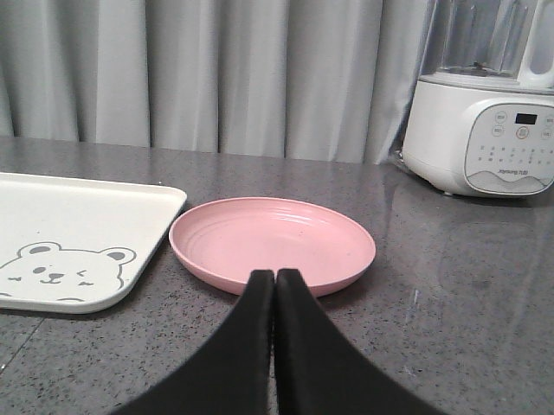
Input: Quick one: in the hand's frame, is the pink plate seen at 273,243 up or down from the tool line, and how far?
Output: Down: 13.8 cm
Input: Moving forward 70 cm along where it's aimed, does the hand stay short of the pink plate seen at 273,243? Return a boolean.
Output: False
